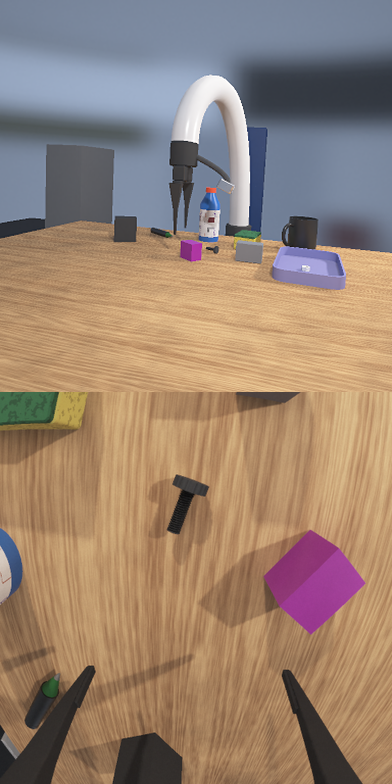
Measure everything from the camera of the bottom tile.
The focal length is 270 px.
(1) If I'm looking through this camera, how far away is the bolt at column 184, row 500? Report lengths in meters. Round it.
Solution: 0.14 meters.
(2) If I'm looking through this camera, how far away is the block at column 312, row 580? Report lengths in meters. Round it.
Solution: 0.13 meters.
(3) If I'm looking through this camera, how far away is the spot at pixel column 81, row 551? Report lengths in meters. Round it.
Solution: 0.16 meters.
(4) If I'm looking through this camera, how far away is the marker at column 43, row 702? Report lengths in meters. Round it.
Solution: 0.21 meters.
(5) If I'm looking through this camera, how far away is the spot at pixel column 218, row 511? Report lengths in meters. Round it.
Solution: 0.15 meters.
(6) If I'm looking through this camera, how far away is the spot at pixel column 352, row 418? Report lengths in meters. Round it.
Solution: 0.12 meters.
